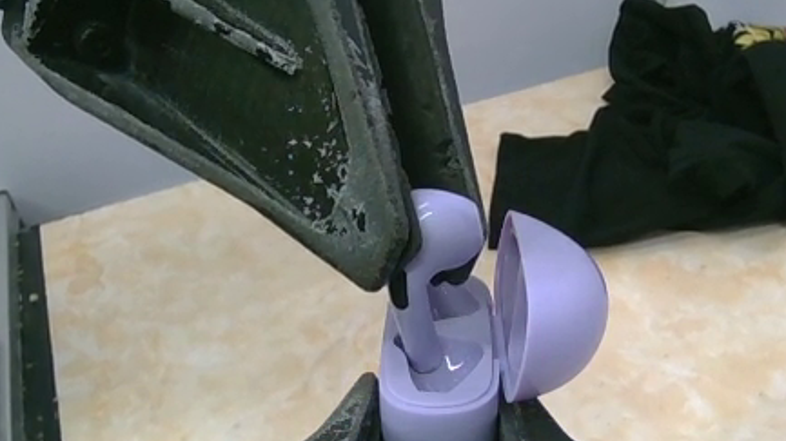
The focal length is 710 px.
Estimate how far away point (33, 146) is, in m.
0.656
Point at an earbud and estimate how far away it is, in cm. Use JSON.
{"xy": [451, 218], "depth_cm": 11.3}
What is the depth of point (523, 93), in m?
0.778
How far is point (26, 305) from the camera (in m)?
0.548
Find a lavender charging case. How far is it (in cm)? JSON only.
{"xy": [530, 342], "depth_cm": 11.3}
